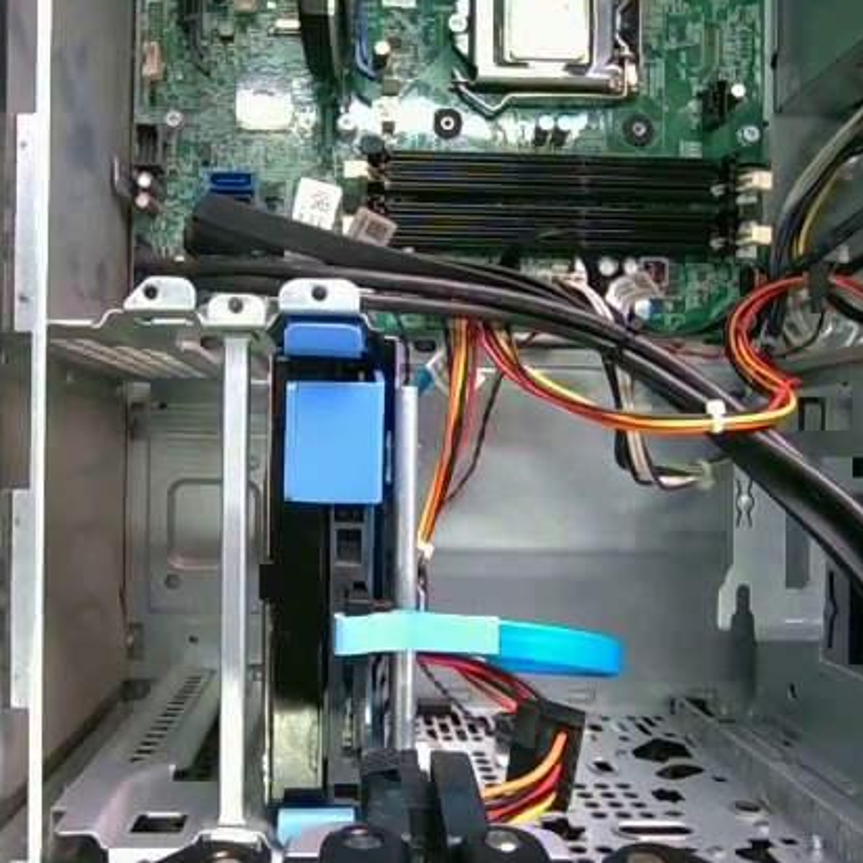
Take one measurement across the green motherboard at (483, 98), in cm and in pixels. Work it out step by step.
Physical size ≈ 24.7 cm
Opposite edges: (136, 98), (761, 98)
Size in pixels = 761 − 136 = 625 px
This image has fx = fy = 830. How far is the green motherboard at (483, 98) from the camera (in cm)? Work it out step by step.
Depth = focal length × physical size ÷ size in pixels = 830 × 24.7 ÷ 625 = 32.8 cm
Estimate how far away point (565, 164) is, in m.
0.319
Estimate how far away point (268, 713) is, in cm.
18.3
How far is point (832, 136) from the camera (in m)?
0.319
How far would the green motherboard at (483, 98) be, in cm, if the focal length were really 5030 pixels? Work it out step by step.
Depth = focal length × physical size ÷ size in pixels = 5030 × 24.7 ÷ 625 = 198.8 cm
